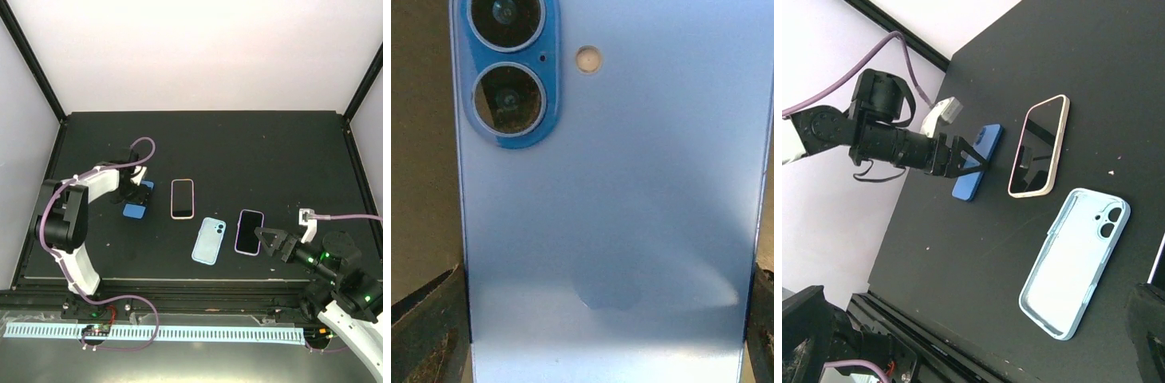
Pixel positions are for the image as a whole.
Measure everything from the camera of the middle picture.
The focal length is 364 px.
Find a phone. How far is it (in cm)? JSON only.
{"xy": [614, 172], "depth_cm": 8.0}
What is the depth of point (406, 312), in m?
0.068
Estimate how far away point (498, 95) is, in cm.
7.6
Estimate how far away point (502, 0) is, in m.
0.072
